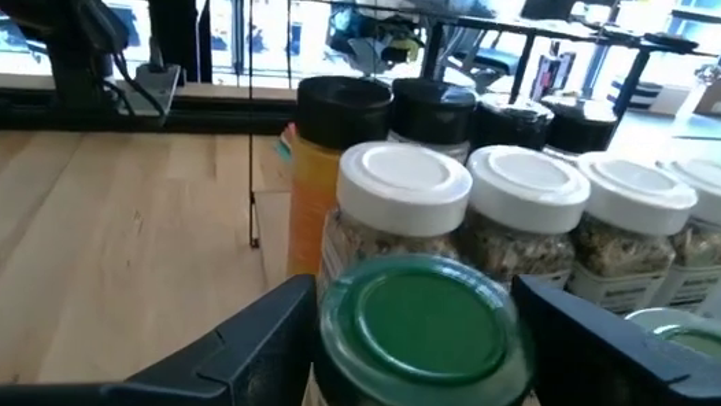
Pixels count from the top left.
Is the spot at pixel x=241, y=151 nearer the camera than the spot at pixel x=658, y=3 is? Yes
Is the spot at pixel x=84, y=358 nearer the camera than the jar near x=417, y=344 is? No
Is the spot at pixel x=80, y=183 nearer the camera than the spot at pixel x=491, y=250 is? No
Is the spot at pixel x=609, y=154 nearer the camera than the spot at pixel x=518, y=178 is? No
